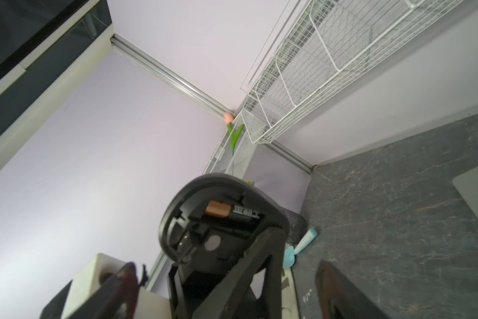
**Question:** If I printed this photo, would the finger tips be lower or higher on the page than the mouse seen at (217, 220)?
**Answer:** lower

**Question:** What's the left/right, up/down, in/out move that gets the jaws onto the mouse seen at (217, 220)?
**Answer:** left: 0.6 cm, then up: 0.2 cm, then forward: 3.1 cm

